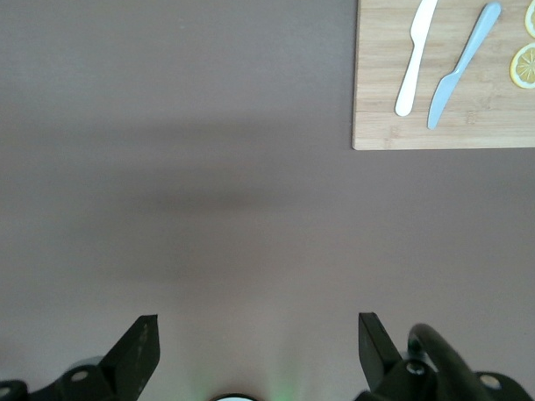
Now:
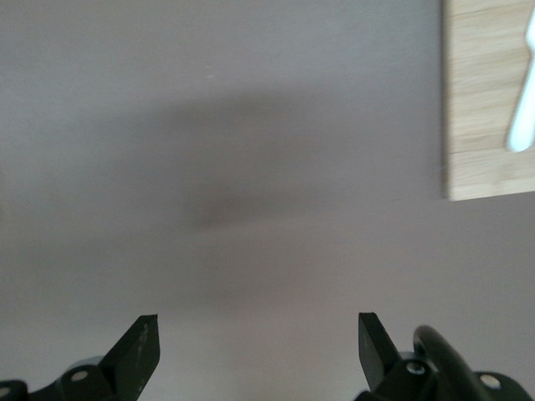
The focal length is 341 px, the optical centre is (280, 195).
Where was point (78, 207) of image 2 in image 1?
[58, 119]
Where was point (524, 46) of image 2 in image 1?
[409, 39]
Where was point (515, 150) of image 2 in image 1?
[400, 115]
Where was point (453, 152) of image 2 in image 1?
[357, 110]
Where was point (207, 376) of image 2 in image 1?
[149, 285]
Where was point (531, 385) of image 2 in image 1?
[407, 312]
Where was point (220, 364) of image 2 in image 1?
[161, 274]
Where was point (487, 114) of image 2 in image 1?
[382, 85]
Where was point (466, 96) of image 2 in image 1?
[368, 69]
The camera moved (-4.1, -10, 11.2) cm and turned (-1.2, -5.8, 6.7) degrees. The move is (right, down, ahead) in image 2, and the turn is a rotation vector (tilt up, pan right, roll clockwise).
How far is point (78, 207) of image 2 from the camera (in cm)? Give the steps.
Match in image 1: (58, 119)
Lens distortion: small
With the camera's turn undone = (58, 119) rotated by (1.2, 5.8, -6.7) degrees = (96, 139)
Parallax in y = 139 - 207 = -68 px
Pixels from centre = 139 - 195 = -56 px
Depth = (focal length * move down - pixels from centre * move ahead) / parallax = (341 * (-10) - (-56) * 11.2) / (-68) = (-3410 - (-627.2)) / (-68) = -2782.8 / (-68) = 40.9 cm
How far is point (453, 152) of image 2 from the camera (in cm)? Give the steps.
Match in image 1: (357, 110)
Lens distortion: small
With the camera's turn undone = (357, 110) rotated by (1.2, 5.8, -6.7) degrees = (383, 89)
Parallax in x = 383 - 453 = -70 px
Pixels from centre = 383 - 280 = 103 px
Depth = (focal length * move right - pixels from centre * move ahead) / parallax = (341 * (-4.1) - 103 * 11.2) / (-70) = (-1398.1 - 1153.6) / (-70) = -2551.7 / (-70) = 36.5 cm
